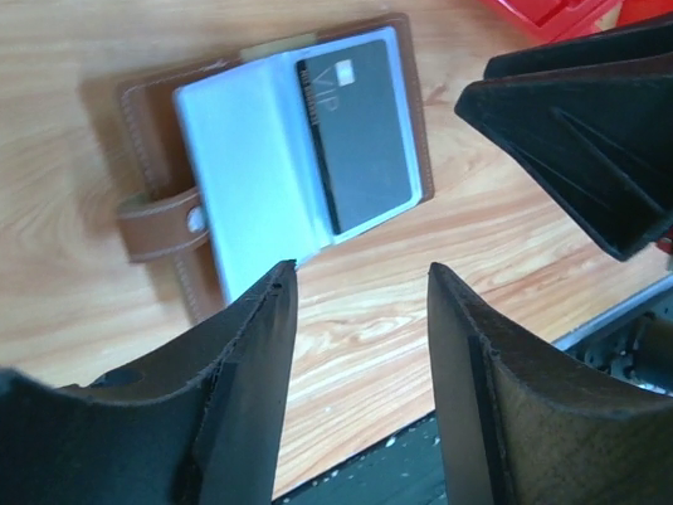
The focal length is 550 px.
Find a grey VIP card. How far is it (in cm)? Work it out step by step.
Position in the image: (346, 76)
Endpoints: (342, 50), (378, 214)
Size in the image = sqrt((378 - 342)^2 + (214 - 50)^2) = 168 px
Real size: about 8.3 cm
Distance from the camera = focal length * real size / size in the image = 550 * 8.3 / 168 = 27.2 cm
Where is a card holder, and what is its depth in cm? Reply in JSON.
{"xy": [165, 227], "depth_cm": 20.5}
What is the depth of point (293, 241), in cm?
24.7
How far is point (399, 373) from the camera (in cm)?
33.3
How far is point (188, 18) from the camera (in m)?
0.218
